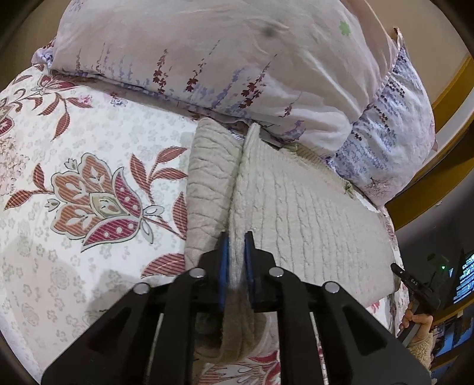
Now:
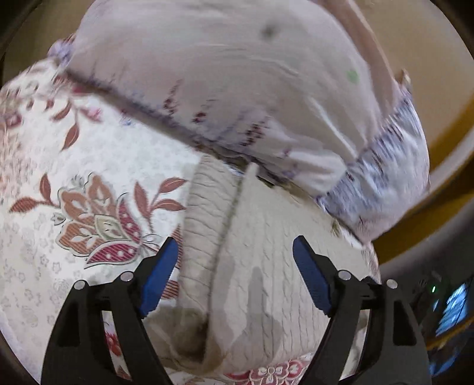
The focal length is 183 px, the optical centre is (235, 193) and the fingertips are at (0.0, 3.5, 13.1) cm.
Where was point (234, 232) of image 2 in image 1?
[242, 193]
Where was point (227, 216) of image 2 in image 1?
[233, 177]
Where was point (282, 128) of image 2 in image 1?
[279, 85]
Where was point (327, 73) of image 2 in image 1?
[318, 25]
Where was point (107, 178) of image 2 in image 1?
[101, 156]
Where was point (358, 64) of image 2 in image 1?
[348, 17]
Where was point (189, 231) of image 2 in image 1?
[193, 197]
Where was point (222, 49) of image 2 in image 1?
[206, 13]
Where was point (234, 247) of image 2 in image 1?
[243, 209]
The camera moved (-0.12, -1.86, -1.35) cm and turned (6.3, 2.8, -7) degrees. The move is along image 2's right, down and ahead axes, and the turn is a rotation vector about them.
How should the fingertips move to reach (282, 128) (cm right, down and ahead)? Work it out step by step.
Match in image 1: (279, 85)
Lens distortion: too large to triangulate
Estimated depth ≈ 20.9 cm
Right of the camera ≈ 5.7 cm
Down from the camera ≈ -8.0 cm
From the fingertips = (right, down, depth) - fingertips = (5.7, -8.0, 20.9) - (0.0, 3.5, 13.1) = (5.7, -11.5, 7.8) cm
Would the fingertips close on that exact spot? no
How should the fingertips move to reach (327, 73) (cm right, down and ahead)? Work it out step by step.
Match in image 1: (318, 25)
Lens distortion: too large to triangulate
Estimated depth ≈ 15.7 cm
Right of the camera ≈ 10.6 cm
Down from the camera ≈ -14.0 cm
From the fingertips = (right, down, depth) - fingertips = (10.6, -14.0, 15.7) - (0.0, 3.5, 13.1) = (10.6, -17.5, 2.6) cm
Would the fingertips close on that exact spot? no
